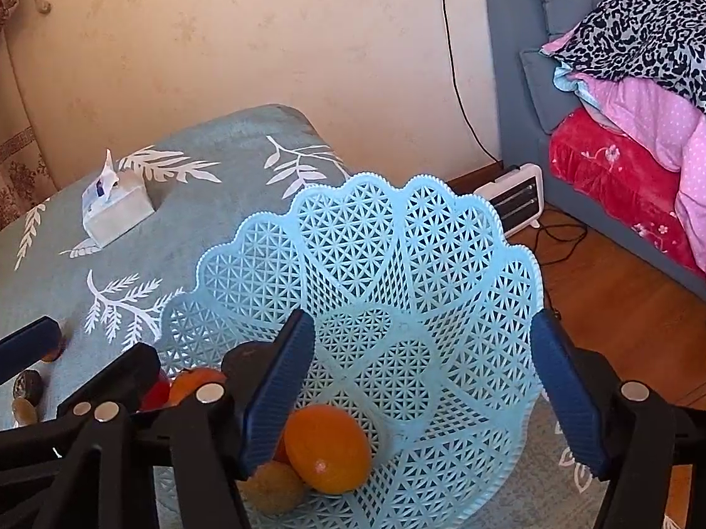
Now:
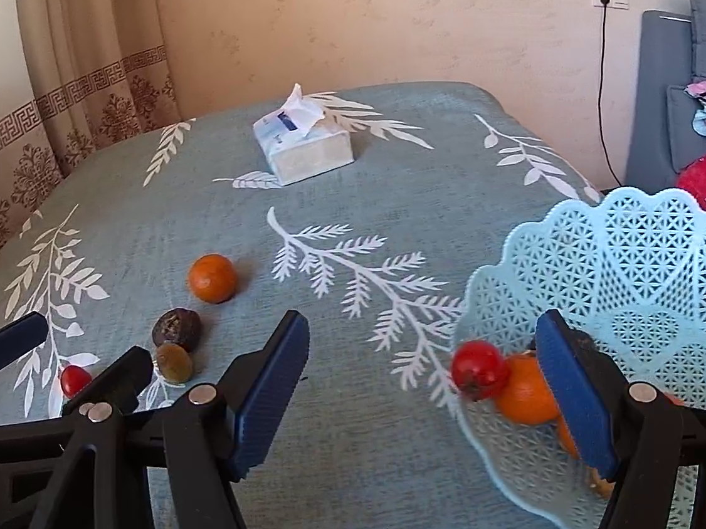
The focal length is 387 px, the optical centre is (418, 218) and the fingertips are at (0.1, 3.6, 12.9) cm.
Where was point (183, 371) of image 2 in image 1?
[30, 418]
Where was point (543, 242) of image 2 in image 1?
[237, 260]
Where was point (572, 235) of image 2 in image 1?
[268, 247]
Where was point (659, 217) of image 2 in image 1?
[355, 208]
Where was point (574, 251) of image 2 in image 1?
[273, 262]
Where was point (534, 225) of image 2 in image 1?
[224, 247]
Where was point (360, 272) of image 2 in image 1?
[138, 314]
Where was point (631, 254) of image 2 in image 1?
[335, 253]
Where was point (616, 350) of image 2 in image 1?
[318, 358]
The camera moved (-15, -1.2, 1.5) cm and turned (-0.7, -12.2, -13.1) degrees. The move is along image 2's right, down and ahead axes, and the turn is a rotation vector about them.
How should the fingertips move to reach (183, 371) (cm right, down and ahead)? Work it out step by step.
In image 1: (30, 418)
Lens distortion: too large to triangulate
Depth: about 20.4 cm
Right of the camera: about -15.4 cm
Down from the camera: about 10.0 cm
Offset = (right, down, depth) - fingertips = (-15.4, 10.0, 20.4) - (0.1, 3.6, 12.9) = (-15.5, 6.4, 7.5) cm
Is that point where the fingertips would close? no
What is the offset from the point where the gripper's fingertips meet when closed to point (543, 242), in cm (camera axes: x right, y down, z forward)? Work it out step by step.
In image 1: (237, 260)
Lens distortion: too large to triangulate
Depth: about 24.0 cm
Right of the camera: about 8.0 cm
Down from the camera: about 1.5 cm
Offset = (right, down, depth) - fingertips = (8.0, 1.5, 24.0) - (0.1, 3.6, 12.9) = (7.9, -2.1, 11.1) cm
Is that point where the fingertips would close? no
